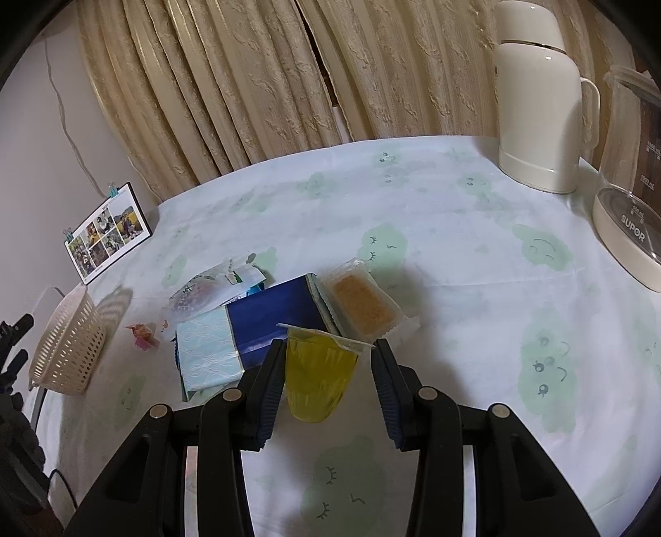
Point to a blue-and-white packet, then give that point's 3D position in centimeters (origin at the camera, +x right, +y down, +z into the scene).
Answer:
(248,331), at (-5.1, 3.2, 15.3)

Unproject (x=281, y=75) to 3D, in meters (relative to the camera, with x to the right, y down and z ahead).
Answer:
(-0.144, -0.625, 0.576)

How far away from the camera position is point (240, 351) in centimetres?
14.5

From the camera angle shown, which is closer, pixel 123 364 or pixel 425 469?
pixel 425 469

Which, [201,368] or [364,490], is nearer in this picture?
[364,490]

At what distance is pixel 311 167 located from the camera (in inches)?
15.17

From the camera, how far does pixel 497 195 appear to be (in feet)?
0.737

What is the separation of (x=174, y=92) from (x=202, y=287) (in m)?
0.953

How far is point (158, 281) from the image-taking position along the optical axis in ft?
0.991

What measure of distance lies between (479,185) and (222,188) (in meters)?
0.437

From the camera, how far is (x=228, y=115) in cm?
69.5

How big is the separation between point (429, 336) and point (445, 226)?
116 mm

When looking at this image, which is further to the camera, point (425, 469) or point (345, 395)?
point (345, 395)

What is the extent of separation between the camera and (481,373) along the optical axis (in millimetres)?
118

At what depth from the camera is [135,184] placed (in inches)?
38.08

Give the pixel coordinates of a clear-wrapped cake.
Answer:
(362, 304)

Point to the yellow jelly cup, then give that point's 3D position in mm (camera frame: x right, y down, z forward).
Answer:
(318, 372), at (-4, 40, 106)

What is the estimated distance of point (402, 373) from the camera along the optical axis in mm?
90

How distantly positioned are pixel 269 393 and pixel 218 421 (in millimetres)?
23

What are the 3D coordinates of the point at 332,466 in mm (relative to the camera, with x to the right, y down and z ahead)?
(2, 97, 107)
